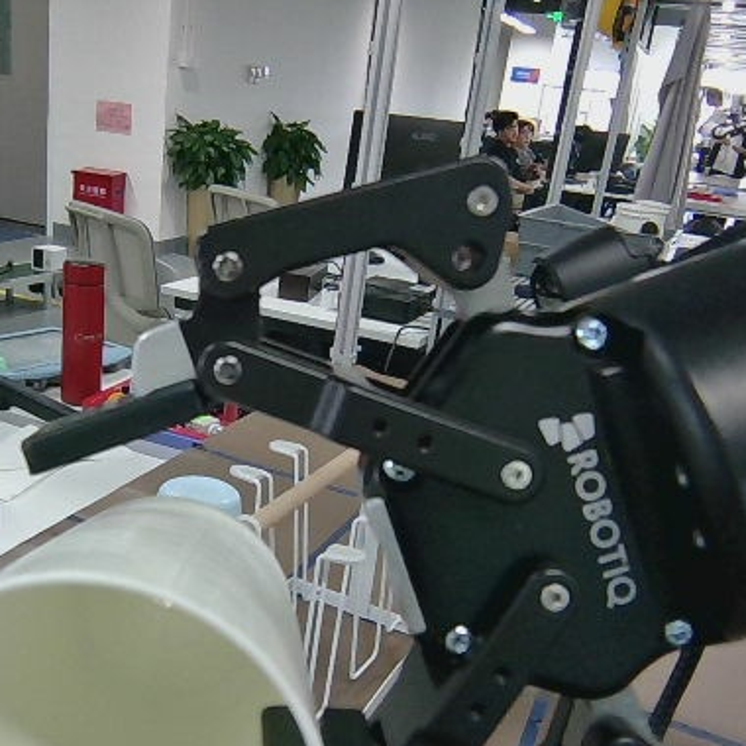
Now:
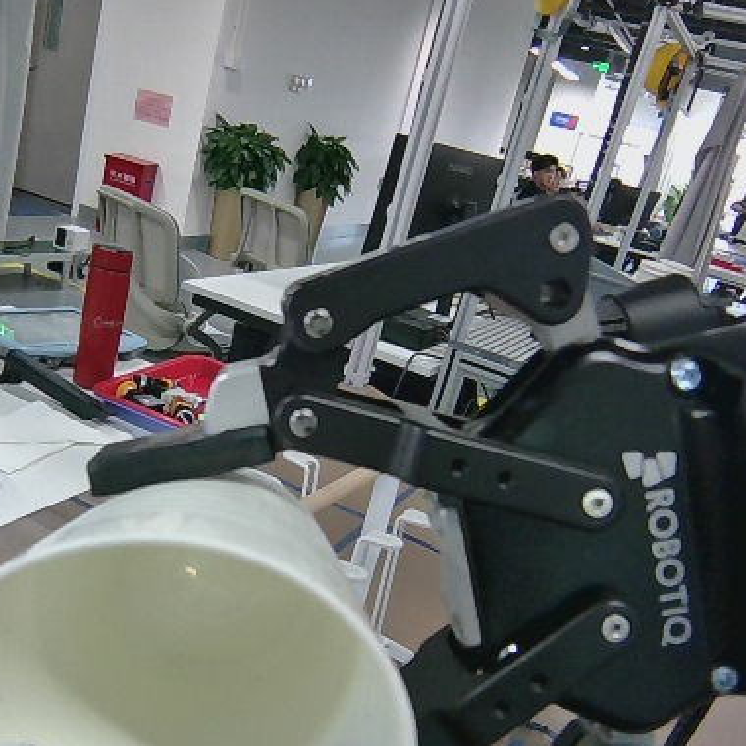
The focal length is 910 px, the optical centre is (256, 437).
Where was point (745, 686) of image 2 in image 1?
moved
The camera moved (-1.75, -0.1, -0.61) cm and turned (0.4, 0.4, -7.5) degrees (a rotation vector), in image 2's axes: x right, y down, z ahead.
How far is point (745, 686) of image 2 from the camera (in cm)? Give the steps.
Same point in image 1: it moved, so can't triangulate
Depth by eye ≈ 17.7 cm
